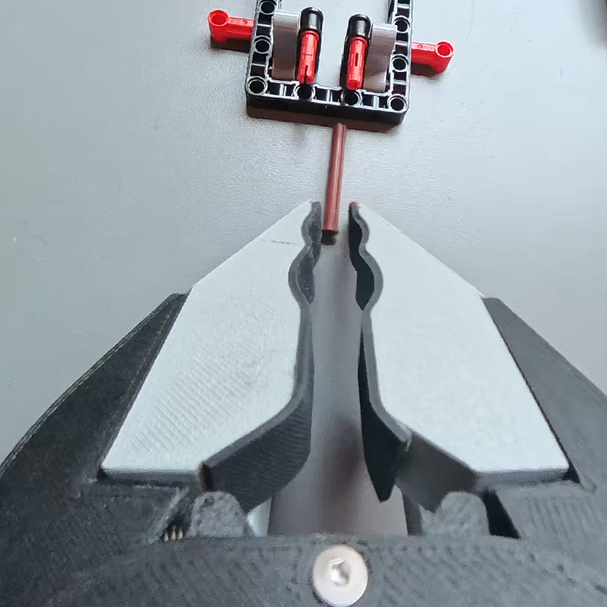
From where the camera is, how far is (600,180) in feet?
0.518

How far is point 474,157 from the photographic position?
0.519 ft

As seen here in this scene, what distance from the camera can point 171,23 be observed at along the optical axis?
163 millimetres

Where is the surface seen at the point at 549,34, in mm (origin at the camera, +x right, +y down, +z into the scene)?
(97, -105, 166)

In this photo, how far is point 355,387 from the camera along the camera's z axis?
0.146 metres

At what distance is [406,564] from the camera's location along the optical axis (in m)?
0.054

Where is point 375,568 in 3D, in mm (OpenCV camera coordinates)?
(8, 28, 54)

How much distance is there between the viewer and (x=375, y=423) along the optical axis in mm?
75

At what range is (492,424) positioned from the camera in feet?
0.234

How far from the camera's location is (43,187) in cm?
15.3

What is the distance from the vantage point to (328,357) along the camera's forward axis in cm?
14.7
